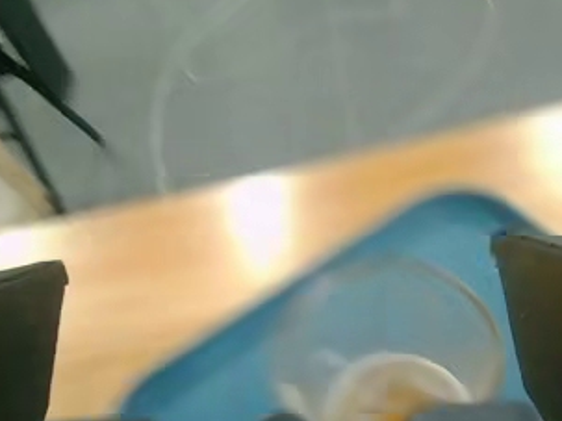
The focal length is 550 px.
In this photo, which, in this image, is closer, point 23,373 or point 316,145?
point 23,373

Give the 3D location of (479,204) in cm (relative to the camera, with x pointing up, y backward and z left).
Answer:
(0.3, -29.2, -10.4)

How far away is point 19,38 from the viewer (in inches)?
50.56

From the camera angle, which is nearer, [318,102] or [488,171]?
[488,171]

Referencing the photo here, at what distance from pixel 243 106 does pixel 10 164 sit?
0.823 metres

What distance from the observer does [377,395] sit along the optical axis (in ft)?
0.793

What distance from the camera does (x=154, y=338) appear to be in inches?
11.73

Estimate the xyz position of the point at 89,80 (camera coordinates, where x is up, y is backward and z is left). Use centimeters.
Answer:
(45.7, -207.9, 68.6)

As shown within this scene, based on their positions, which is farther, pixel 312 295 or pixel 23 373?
pixel 312 295

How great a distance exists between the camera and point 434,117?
1495 millimetres

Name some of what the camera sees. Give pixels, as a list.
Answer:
- glass [390,345]

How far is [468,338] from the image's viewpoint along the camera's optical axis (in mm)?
251

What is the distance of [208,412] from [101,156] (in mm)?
1624

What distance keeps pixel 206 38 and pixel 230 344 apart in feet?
6.231

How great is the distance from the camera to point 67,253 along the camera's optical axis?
0.357 m

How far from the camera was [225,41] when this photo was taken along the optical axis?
6.538ft

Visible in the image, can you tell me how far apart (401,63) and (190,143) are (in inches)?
25.83

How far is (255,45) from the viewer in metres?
1.936
